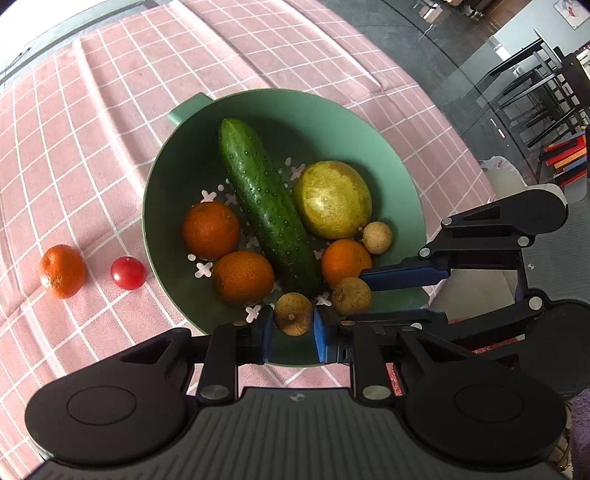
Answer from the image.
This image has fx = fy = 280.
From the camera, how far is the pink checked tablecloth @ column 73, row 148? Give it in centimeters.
19.5cm.
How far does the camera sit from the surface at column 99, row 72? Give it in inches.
8.6in from the camera.
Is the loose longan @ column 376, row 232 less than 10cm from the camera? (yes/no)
no
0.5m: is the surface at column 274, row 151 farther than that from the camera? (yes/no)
no
